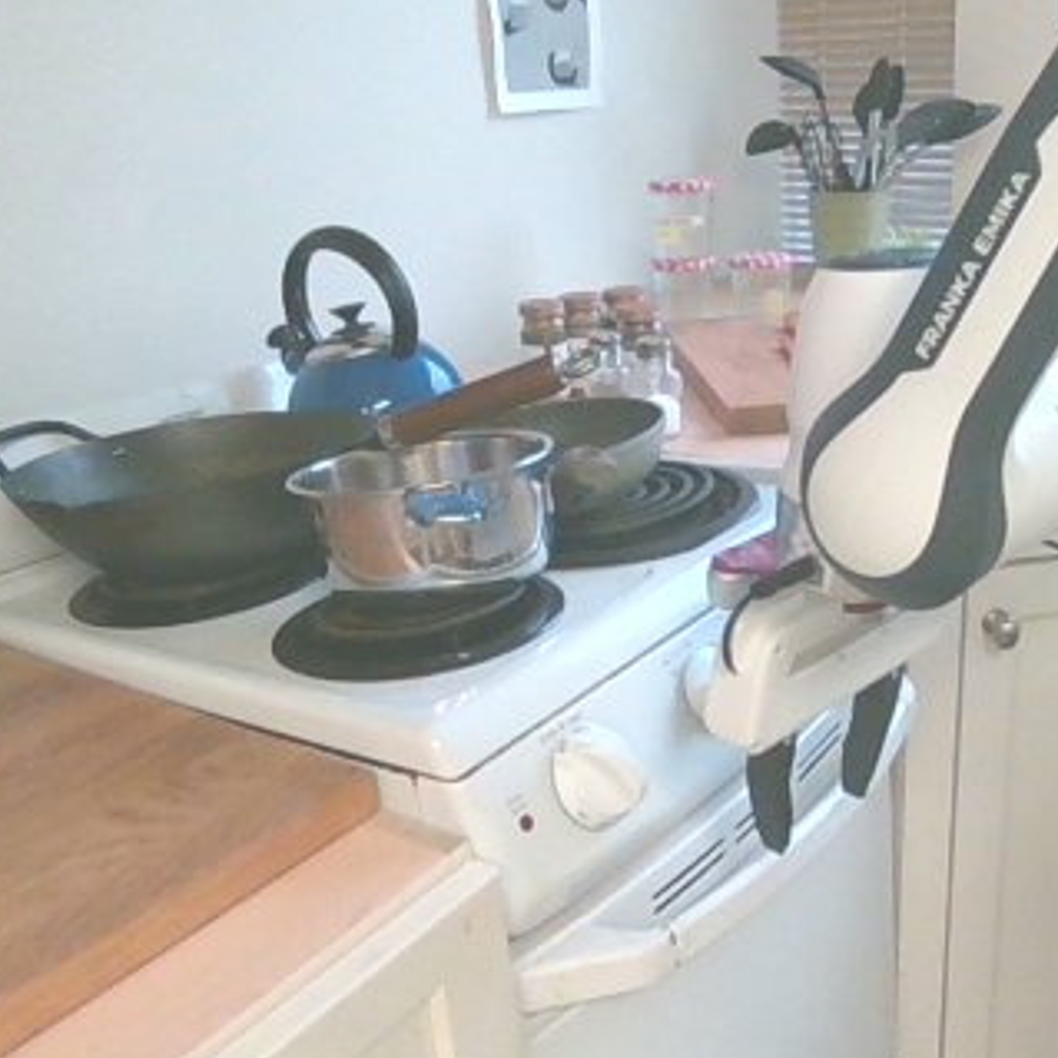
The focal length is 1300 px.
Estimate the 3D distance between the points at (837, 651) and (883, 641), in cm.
5.0
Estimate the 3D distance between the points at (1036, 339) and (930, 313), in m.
0.046
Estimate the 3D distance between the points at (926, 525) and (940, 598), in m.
0.044
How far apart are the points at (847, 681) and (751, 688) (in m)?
0.089
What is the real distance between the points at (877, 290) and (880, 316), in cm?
1.3
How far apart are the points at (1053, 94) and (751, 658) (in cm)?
31.4
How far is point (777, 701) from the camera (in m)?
0.705
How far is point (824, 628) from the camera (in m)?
0.717
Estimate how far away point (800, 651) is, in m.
0.711
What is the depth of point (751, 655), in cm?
68.6
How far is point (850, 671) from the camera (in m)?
0.756
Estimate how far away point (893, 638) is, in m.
0.784
